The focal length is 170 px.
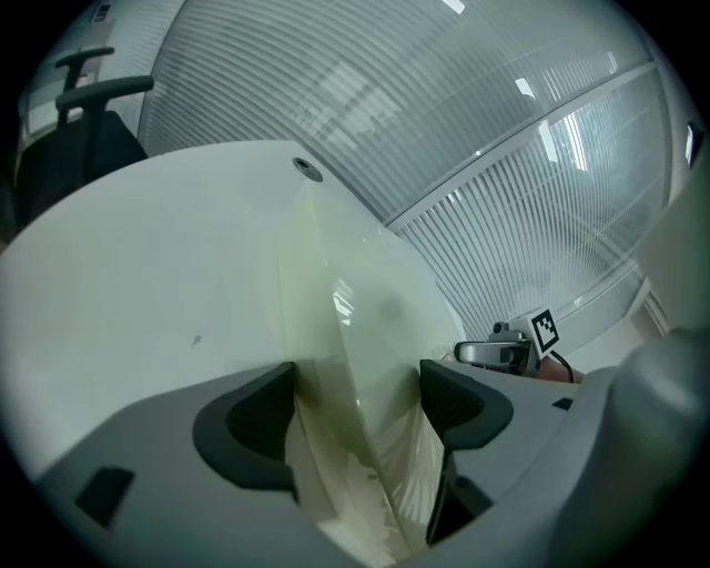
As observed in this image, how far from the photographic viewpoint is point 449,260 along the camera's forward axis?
20.30 inches

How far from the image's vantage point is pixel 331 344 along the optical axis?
73 mm

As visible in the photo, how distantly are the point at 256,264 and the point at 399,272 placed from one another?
117 mm

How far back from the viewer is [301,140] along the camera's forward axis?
1.090 feet

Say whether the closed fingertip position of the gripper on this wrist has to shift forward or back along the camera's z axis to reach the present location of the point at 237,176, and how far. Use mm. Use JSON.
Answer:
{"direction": "forward", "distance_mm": 36}

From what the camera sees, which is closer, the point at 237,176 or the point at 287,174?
the point at 237,176

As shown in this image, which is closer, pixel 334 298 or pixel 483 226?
pixel 334 298

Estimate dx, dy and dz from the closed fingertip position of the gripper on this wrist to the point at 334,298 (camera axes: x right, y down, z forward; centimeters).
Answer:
(-1.8, -4.6, -3.3)

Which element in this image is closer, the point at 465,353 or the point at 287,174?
the point at 465,353

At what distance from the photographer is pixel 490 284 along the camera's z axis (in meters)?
0.554

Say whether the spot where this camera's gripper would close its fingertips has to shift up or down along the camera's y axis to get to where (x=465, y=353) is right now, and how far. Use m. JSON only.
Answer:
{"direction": "down", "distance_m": 0.030}

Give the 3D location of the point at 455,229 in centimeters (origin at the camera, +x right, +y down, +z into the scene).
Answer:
(29.2, -16.0, 44.2)

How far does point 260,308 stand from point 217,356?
0.147 ft

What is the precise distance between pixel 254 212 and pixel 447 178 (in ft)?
1.410

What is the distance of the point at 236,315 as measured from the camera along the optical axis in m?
0.099

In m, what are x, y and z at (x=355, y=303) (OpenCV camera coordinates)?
(-0.001, 0.010, 0.085)

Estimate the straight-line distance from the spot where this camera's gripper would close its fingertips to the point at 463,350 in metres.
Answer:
0.134

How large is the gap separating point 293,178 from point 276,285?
0.632 feet

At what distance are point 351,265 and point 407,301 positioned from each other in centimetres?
5.1

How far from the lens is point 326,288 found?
0.262 ft

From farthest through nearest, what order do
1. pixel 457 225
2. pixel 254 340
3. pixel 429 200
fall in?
pixel 457 225 → pixel 429 200 → pixel 254 340

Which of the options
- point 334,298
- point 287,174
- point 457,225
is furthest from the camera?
point 457,225

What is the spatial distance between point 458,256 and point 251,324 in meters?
0.583

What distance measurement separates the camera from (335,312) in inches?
2.94

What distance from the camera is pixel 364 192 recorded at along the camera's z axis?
41.3cm

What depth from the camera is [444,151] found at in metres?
0.312

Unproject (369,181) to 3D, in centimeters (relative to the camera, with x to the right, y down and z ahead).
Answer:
(3.3, -26.3, 39.2)
